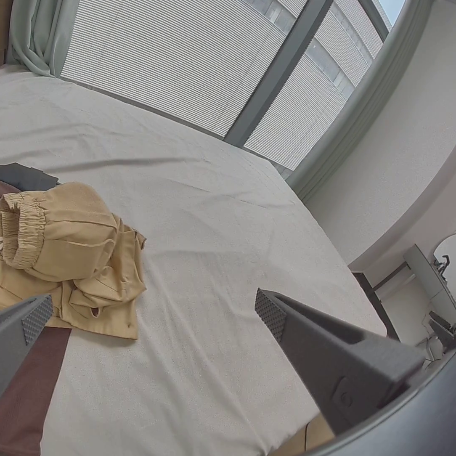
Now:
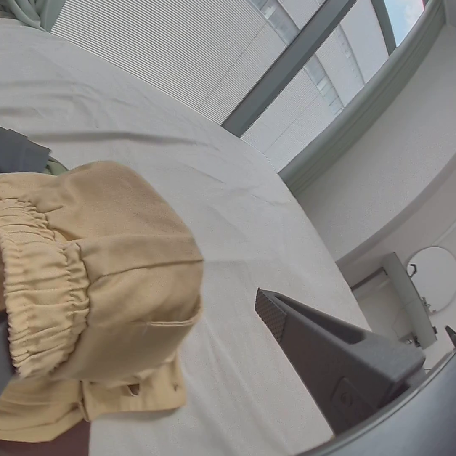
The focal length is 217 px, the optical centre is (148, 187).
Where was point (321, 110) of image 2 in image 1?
[320, 110]
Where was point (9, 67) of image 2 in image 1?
[28, 118]
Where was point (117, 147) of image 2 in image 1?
[109, 171]
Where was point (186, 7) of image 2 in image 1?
[172, 38]
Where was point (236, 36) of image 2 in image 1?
[222, 56]
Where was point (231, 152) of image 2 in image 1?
[223, 162]
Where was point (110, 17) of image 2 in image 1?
[108, 58]
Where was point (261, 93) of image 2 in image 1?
[255, 103]
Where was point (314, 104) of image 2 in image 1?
[312, 105]
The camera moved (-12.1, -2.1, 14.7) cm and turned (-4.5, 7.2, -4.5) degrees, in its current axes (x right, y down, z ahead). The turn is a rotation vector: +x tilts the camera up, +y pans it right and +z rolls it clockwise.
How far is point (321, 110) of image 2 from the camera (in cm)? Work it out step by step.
Match in image 1: (320, 110)
Lens distortion: too large to triangulate
Depth: about 138.1 cm
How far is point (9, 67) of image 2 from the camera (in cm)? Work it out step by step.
Match in image 1: (28, 118)
Lens distortion: too large to triangulate
Depth: about 42.9 cm
